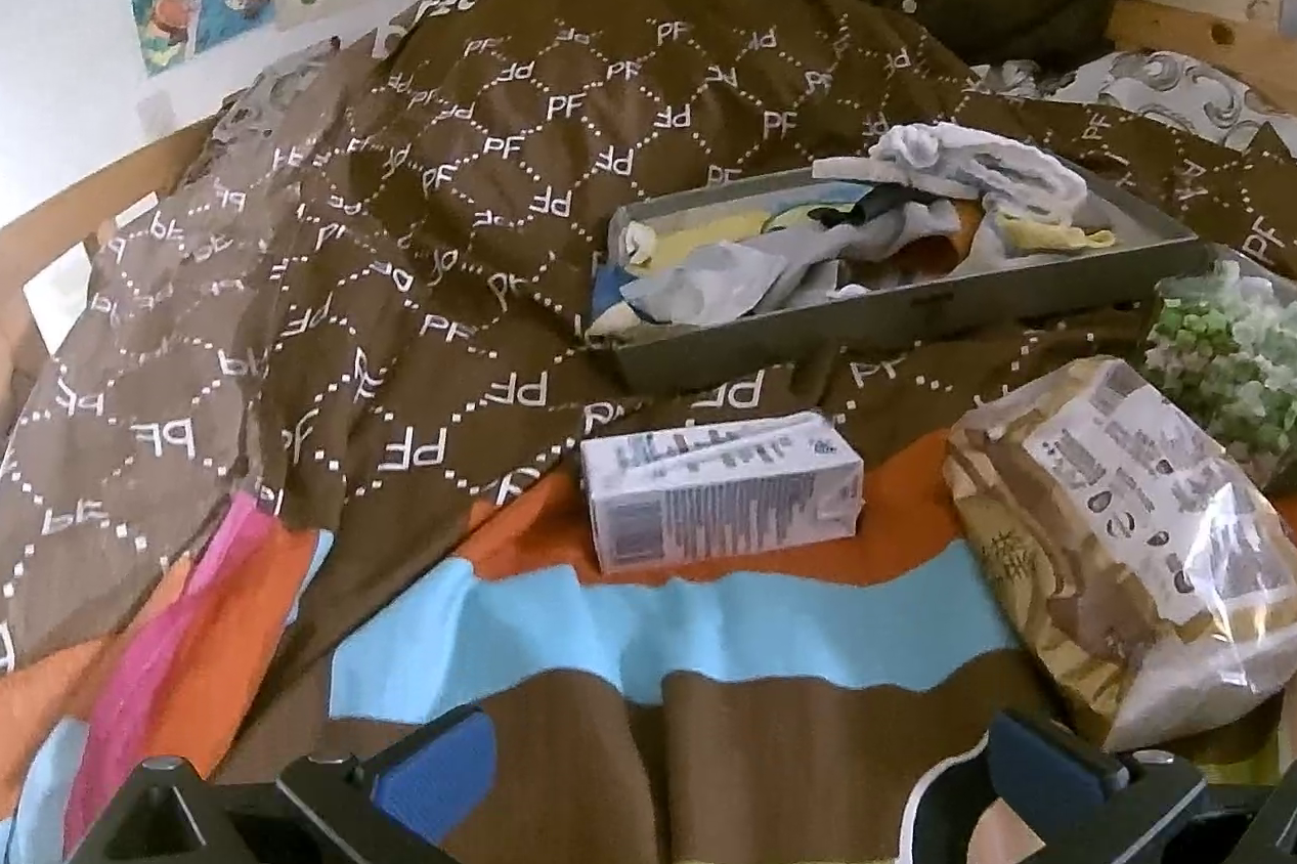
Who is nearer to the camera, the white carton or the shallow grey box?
the white carton

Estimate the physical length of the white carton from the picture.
4.3 inches

